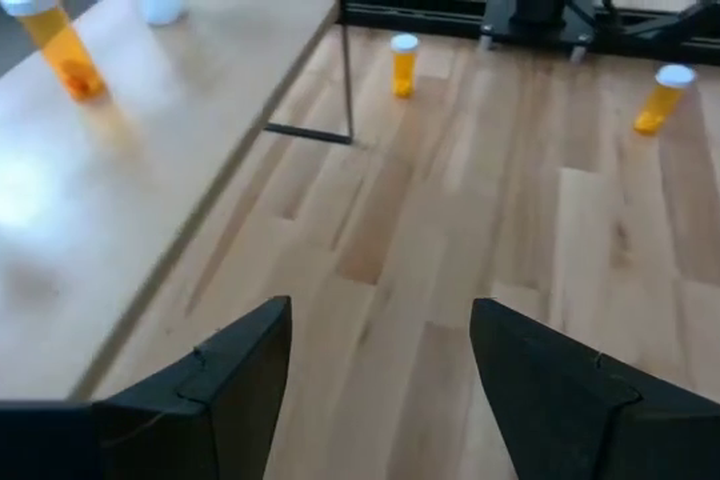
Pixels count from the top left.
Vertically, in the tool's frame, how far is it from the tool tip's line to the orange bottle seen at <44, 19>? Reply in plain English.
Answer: The up/down move of the end effector in its own frame that lines it up with the orange bottle seen at <44, 19> is 9.1 cm up.
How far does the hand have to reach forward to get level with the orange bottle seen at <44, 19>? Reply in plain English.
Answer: Along where the gripper points, the separation between its tips and the orange bottle seen at <44, 19> is 16.6 cm.
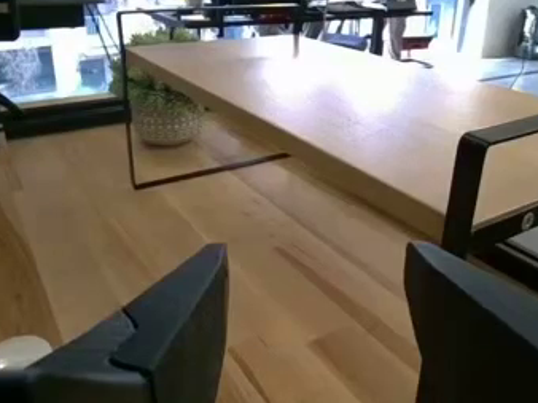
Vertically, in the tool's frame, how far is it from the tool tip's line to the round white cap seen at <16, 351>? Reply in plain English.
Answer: The up/down move of the end effector in its own frame that lines it up with the round white cap seen at <16, 351> is 10.9 cm down.
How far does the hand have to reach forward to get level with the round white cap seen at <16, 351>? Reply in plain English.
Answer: Along where the gripper points, the separation between its tips and the round white cap seen at <16, 351> is 10.3 cm.
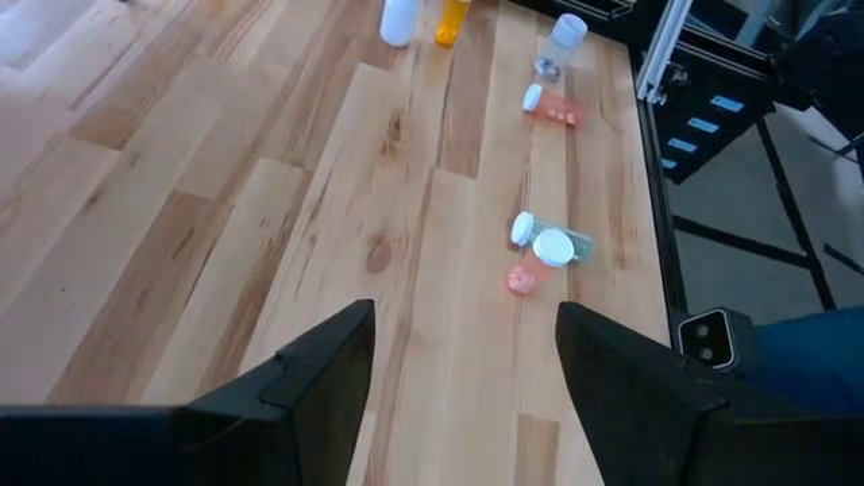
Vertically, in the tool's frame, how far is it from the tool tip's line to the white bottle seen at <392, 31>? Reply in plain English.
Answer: The up/down move of the end effector in its own frame that lines it up with the white bottle seen at <392, 31> is 10.9 cm up.
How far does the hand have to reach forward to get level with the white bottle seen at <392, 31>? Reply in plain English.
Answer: Along where the gripper points, the separation between its tips and the white bottle seen at <392, 31> is 38.5 cm.
